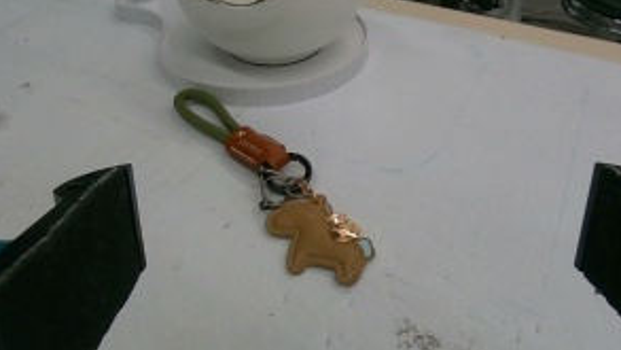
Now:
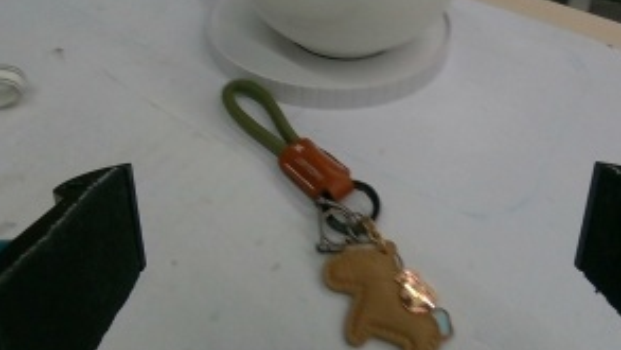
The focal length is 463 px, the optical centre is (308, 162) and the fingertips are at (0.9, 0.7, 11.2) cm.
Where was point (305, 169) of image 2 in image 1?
[247, 148]
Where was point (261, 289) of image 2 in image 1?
[216, 243]
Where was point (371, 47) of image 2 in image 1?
[298, 50]
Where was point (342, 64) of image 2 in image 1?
[276, 69]
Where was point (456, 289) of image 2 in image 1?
[378, 225]
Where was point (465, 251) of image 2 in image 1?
[384, 196]
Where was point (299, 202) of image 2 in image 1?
[244, 176]
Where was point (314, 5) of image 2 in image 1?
[244, 18]
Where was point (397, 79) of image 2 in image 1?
[323, 75]
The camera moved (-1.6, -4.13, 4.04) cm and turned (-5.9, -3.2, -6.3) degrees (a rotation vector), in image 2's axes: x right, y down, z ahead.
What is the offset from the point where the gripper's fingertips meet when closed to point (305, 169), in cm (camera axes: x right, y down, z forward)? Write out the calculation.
Same point in image 1: (247, 148)
Lens distortion: small
Corrected for the turn = (247, 148) rotated by (5.9, 3.2, 6.3) degrees = (277, 95)
Shift in y = 95 − 169 = -74 px
Pixels from centre = 95 − 162 = -67 px
Depth = (focal length × move down − pixels from centre × move ahead) / shift = (463 × (-4.13) − (-67) × 4.04) / (-74) = (-1912.19 − (-270.68)) / (-74) = -1641.51 / (-74) = 22.2 cm
Right of the camera = (x − centre x) × depth / focal length = (305 − 308) × 22.2 / 463 = -0.1 cm
Down from the camera = (y − centre y) × depth / focal length = (169 − 162) × 22.2 / 463 = 0.3 cm
From the fingertips = (right, down, depth) − fingertips = (-0.1, 0.3, 22.2) − (0.9, 0.7, 11.2) = (-1.0, -0.4, 11.0) cm
Is that point where the fingertips would close? no
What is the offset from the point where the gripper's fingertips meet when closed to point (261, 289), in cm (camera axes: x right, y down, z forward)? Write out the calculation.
Same point in image 1: (216, 243)
Lens distortion: small
Corrected for the turn = (216, 243) rotated by (5.9, 3.2, 6.3) degrees = (238, 185)
Shift in y = 185 − 289 = -104 px
Pixels from centre = 185 − 162 = 23 px
Depth = (focal length × move down − pixels from centre × move ahead) / shift = (463 × (-4.13) − 23 × 4.04) / (-104) = (-1912.19 − 92.92) / (-104) = -2005.11 / (-104) = 19.3 cm
Right of the camera = (x − centre x) × depth / focal length = (261 − 308) × 19.3 / 463 = -2.0 cm
Down from the camera = (y − centre y) × depth / focal length = (289 − 162) × 19.3 / 463 = 5.3 cm
From the fingertips = (right, down, depth) − fingertips = (-2.0, 5.3, 19.3) − (0.9, 0.7, 11.2) = (-2.9, 4.6, 8.1) cm
Is that point where the fingertips would close? no
